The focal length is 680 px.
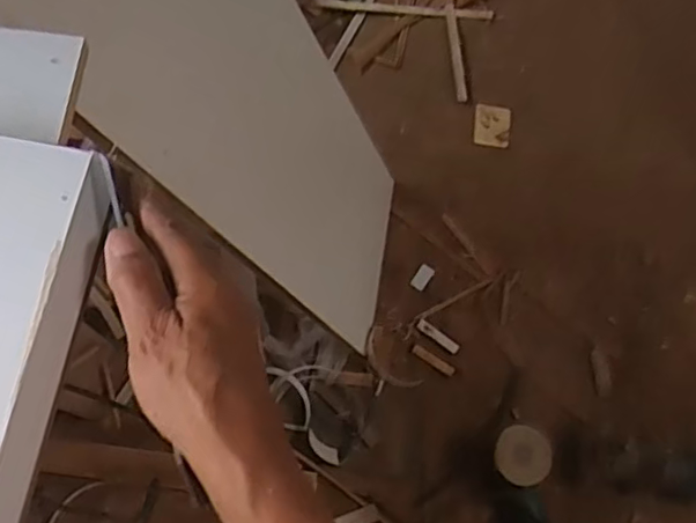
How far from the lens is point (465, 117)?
4.128 feet

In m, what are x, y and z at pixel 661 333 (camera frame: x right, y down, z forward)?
(0.557, 0.128, 1.216)

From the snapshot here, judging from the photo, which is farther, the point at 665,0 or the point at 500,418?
the point at 665,0

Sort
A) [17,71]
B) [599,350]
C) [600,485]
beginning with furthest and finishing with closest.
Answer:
[599,350] > [600,485] > [17,71]

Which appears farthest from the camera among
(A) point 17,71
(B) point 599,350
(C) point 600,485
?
(B) point 599,350

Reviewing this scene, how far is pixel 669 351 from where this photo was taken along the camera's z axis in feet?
3.952

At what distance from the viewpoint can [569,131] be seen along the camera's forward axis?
1245mm

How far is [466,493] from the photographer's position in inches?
43.15

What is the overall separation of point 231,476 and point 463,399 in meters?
0.905

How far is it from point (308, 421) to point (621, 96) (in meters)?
0.812

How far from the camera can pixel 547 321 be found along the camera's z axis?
118.1 cm

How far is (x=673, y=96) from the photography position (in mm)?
1264

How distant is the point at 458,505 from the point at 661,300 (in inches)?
20.43

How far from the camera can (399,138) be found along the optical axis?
4.142 feet

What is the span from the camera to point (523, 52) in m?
1.299

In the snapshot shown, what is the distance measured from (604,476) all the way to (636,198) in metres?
0.493

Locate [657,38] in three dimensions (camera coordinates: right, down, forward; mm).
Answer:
(579, -416, 1281)

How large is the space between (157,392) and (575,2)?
1.262 meters

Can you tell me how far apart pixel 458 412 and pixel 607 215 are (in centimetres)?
45.1

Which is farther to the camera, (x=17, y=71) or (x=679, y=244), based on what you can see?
(x=679, y=244)

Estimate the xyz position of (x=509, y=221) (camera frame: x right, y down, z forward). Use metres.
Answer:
(0.292, -0.072, 1.241)

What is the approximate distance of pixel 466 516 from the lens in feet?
3.568
